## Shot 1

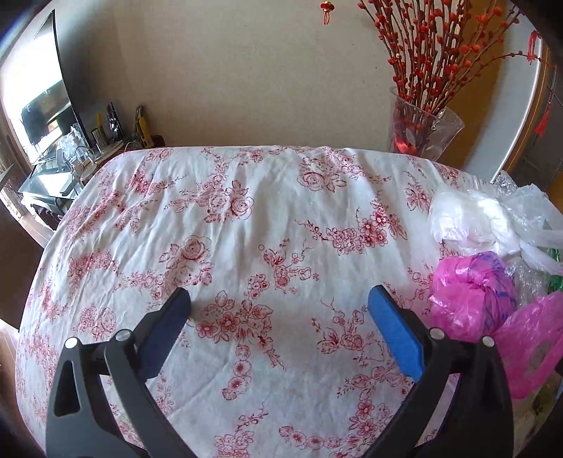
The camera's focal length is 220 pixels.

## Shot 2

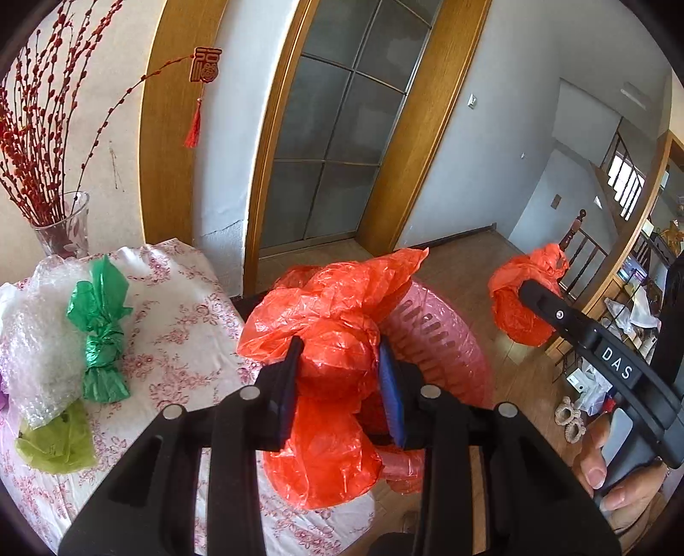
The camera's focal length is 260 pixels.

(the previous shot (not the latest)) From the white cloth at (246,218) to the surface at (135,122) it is 31.5 inches.
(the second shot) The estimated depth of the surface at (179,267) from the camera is 10.6 inches.
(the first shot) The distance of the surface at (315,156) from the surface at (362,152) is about 1.7 inches.
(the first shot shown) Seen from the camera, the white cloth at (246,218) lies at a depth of 5.5 inches.
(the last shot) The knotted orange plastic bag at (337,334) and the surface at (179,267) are 9.8 inches apart.
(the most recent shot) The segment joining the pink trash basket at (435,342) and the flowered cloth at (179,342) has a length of 13.7 inches.
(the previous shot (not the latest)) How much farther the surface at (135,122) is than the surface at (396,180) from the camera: 17.9 inches.
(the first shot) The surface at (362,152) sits 6.6 inches from the camera.
